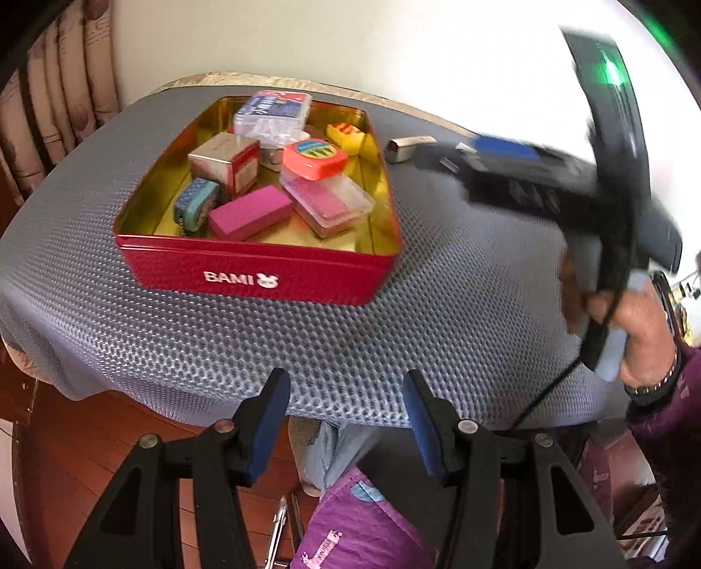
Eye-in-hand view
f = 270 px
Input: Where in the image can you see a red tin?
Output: [259, 276]
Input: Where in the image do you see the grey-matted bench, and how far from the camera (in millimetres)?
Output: [438, 307], 205 millimetres
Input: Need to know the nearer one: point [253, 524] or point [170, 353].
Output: point [170, 353]
